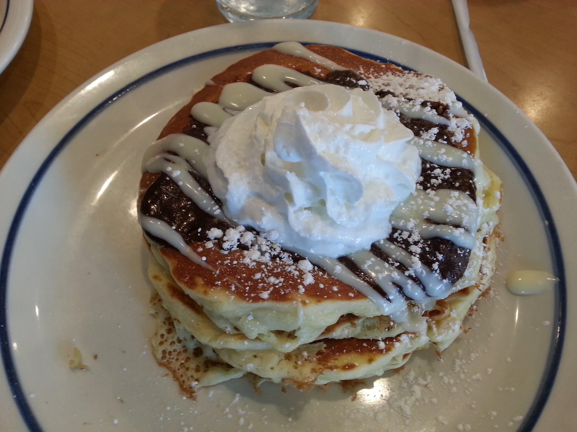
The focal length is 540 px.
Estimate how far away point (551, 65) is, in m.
0.299
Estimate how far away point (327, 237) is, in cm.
18.0
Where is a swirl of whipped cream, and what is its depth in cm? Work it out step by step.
Position in the image: (313, 169)
Endpoints: (206, 163), (419, 172)
Span in pixels = sqrt((419 - 206)^2 + (172 - 163)^2) = 213 px
Physical span ≈ 7.3 cm
Distance = focal length * physical span / span in pixels = 540 * 7.3 / 213 = 18.5 cm
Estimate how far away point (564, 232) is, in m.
0.219
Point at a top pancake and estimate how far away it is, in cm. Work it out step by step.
Position in the image: (281, 275)
Endpoints: (163, 264), (498, 186)
Span in pixels = sqrt((498 - 163)^2 + (264 - 186)^2) = 344 px
Physical span ≈ 11.8 cm
Distance = focal length * physical span / span in pixels = 540 * 11.8 / 344 = 18.5 cm
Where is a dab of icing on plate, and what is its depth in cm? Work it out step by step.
Position in the image: (529, 281)
Endpoints: (506, 283), (558, 279)
Span in pixels = sqrt((558 - 506)^2 + (283 - 279)^2) = 52 px
Physical span ≈ 2.1 cm
Distance = focal length * physical span / span in pixels = 540 * 2.1 / 52 = 21.8 cm
